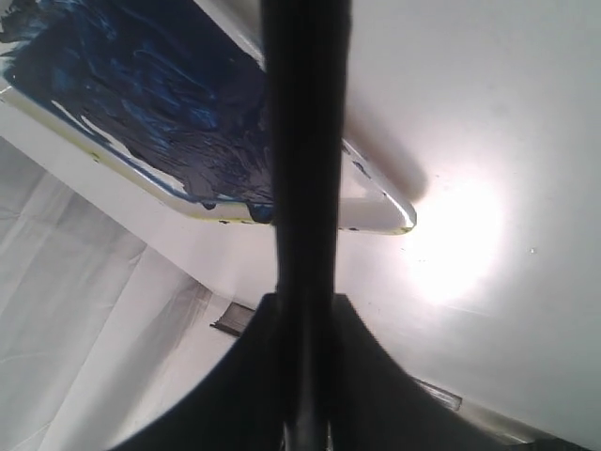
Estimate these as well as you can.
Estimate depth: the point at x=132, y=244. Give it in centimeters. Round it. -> It's 83 centimeters away.
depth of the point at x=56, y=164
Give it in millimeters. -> 516 millimeters, roughly.
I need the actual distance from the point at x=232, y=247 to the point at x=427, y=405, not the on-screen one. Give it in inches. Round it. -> Around 18 inches.
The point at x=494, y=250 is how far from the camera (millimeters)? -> Roughly 241 millimeters.
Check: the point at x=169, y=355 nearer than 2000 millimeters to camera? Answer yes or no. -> Yes.
